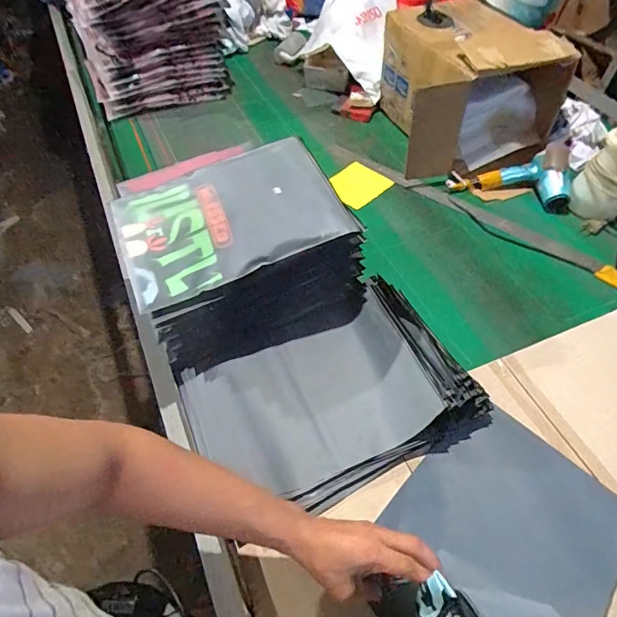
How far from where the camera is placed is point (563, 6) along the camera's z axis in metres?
2.220

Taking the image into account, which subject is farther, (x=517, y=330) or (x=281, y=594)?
(x=517, y=330)

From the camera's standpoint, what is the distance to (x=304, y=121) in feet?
4.059

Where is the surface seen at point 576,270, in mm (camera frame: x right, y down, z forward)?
(519, -74, 893)

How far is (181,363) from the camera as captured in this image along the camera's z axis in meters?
0.727

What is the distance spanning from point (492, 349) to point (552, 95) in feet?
2.207

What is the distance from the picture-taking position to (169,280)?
26.21 inches

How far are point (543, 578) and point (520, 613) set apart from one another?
0.188ft

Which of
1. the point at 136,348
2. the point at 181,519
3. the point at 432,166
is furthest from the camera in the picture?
the point at 136,348

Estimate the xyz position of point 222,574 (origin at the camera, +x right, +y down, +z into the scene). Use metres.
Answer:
(-0.109, 0.338, 0.585)

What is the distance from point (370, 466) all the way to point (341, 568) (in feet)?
0.578

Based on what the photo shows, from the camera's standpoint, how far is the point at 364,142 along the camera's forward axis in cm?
119.8

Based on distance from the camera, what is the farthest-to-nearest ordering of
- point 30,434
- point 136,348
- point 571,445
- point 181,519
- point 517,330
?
1. point 136,348
2. point 517,330
3. point 571,445
4. point 181,519
5. point 30,434

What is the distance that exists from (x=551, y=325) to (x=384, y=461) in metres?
0.397

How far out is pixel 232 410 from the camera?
27.13 inches

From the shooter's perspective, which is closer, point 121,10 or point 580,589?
point 580,589

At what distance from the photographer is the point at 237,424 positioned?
67.4 cm

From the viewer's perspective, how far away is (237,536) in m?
0.485

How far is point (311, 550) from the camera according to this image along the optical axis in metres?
0.481

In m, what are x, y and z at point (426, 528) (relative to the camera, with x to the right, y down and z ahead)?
(0.149, 0.276, 0.580)

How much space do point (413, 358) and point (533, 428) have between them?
209 mm

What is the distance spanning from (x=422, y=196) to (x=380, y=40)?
0.517 meters

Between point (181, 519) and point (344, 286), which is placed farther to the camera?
point (344, 286)
